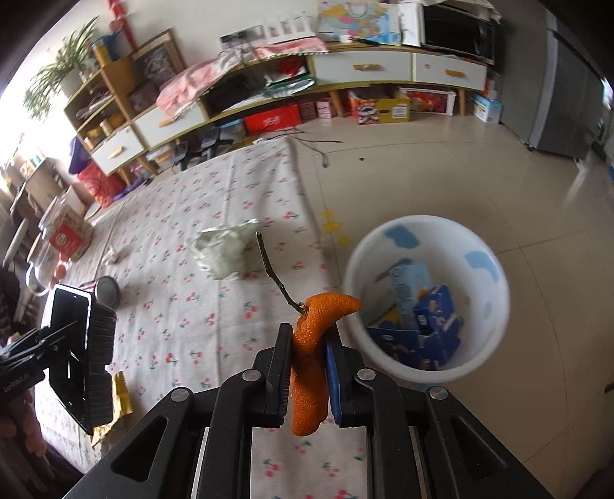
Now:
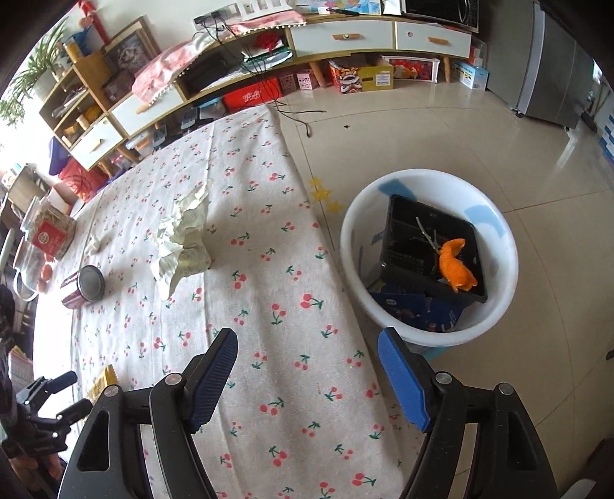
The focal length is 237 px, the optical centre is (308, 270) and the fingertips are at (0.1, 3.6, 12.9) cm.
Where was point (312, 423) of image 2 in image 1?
[304, 442]
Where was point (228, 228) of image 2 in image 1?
[242, 261]
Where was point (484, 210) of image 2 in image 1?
[482, 256]
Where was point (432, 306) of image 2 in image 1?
[425, 342]
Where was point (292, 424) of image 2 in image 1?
[286, 441]
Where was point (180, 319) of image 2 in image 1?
[193, 339]
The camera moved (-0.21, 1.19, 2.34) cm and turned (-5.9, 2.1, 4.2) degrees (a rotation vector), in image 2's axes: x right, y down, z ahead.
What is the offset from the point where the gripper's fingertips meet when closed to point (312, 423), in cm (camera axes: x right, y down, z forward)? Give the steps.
Same point in image 1: (304, 442)
Lens distortion: too large to triangulate
Depth ≈ 14.8 cm
Right of the camera ≈ 0.3 cm
Down from the camera ≈ 11.3 cm
Offset = (right, down, depth) − fingertips = (0.3, 11.3, 14.8) − (0.1, 3.6, 12.9) = (0.2, 7.7, 1.9) cm
Between the fingers? no
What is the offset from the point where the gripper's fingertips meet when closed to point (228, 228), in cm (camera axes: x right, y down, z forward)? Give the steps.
Same point in image 1: (242, 261)
Lens distortion: too large to triangulate
Depth ≈ 22.9 cm
Right of the camera ≈ -8.2 cm
Down from the camera ≈ -4.2 cm
Offset = (right, down, depth) − fingertips = (-8.2, -4.2, 22.9) − (0.1, 3.6, 12.9) = (-8.3, -7.8, 10.0) cm
Between the fingers? no
